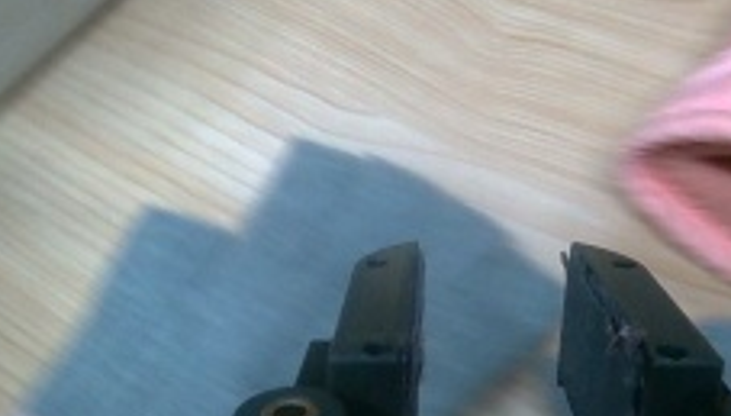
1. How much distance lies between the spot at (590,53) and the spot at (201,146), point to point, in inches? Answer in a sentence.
A string stretched from the spot at (590,53) to the spot at (201,146) would measure 5 inches.
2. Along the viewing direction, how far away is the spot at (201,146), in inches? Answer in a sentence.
Along the camera's viewing axis, the spot at (201,146) is 9 inches out.
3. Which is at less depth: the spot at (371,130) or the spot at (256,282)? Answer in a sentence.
Depth-wise, of the spot at (371,130) and the spot at (256,282), the nearer is the spot at (256,282).
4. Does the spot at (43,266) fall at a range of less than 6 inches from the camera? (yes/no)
no
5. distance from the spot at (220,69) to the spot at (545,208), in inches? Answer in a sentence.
As the crow flies, the spot at (220,69) to the spot at (545,208) is 5 inches.
